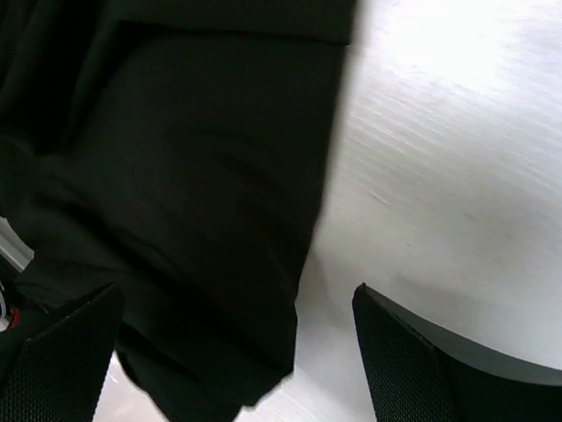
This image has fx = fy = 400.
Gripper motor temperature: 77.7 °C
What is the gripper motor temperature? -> The gripper motor temperature is 77.7 °C.
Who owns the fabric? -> The photo can't tell.
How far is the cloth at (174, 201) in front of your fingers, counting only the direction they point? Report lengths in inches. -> 2.2
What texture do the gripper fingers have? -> Fine ridges.
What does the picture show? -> A crumpled black cloth lies on a pale, shiny surface, with dark gripper fingers at the bottom edge.
